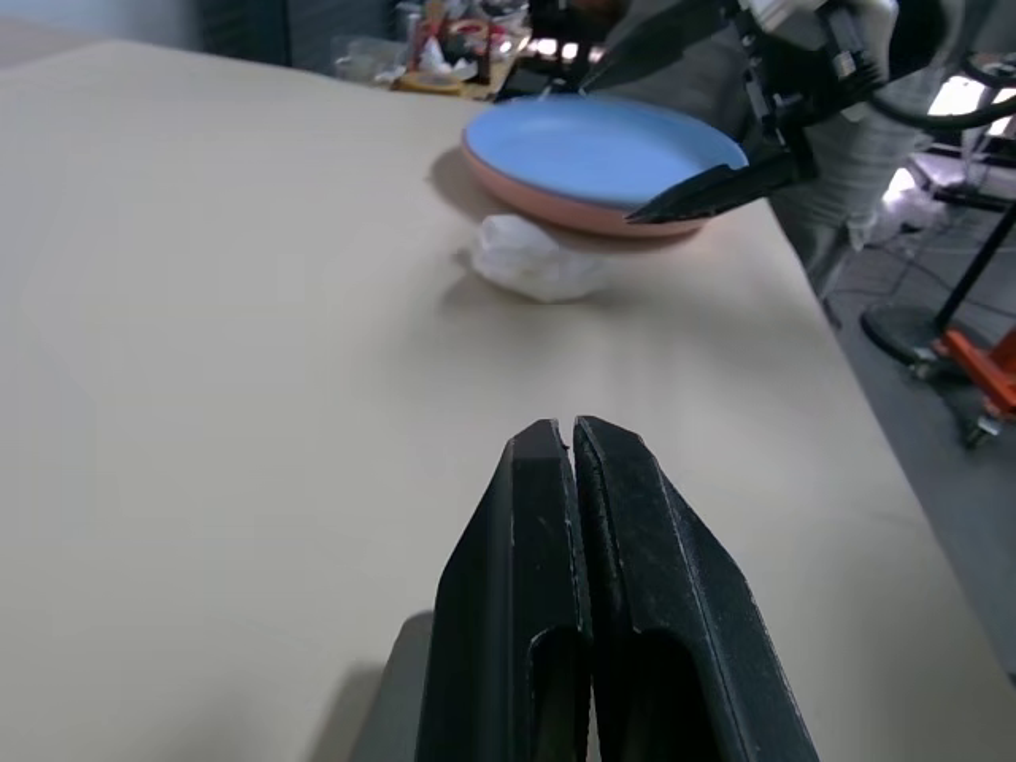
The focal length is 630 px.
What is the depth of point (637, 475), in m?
0.076
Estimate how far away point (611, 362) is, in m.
0.281
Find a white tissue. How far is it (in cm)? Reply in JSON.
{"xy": [516, 254], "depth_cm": 31.3}
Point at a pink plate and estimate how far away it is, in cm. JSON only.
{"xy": [569, 213], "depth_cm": 35.6}
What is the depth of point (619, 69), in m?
0.295
